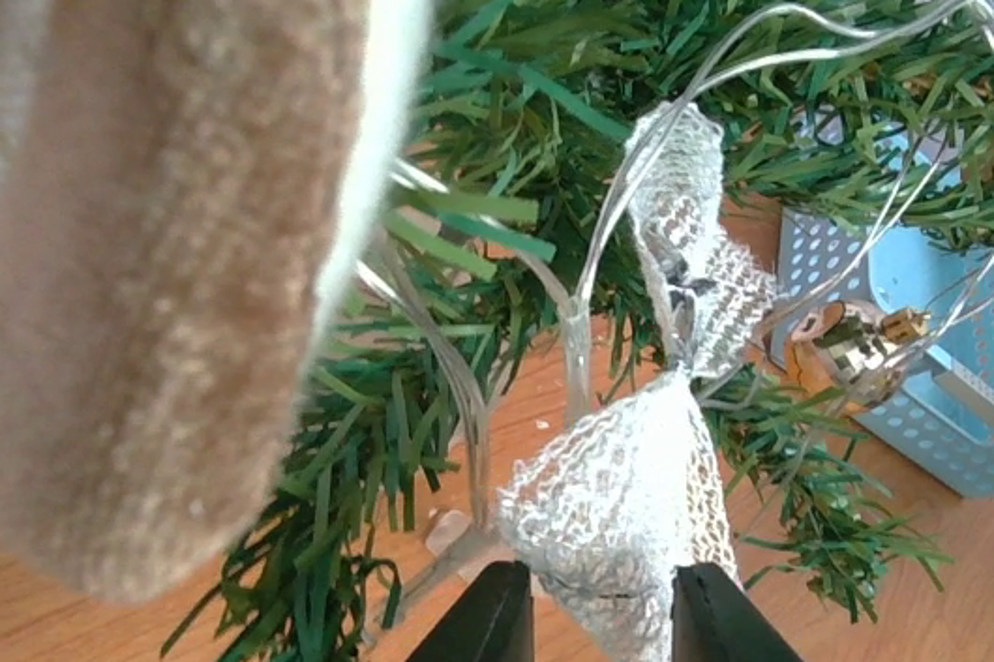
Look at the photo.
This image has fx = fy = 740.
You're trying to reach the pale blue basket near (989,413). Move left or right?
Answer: right
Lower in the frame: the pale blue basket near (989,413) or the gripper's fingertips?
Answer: the gripper's fingertips
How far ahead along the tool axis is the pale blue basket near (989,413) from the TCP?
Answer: 11.1 in
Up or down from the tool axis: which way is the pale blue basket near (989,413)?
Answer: down
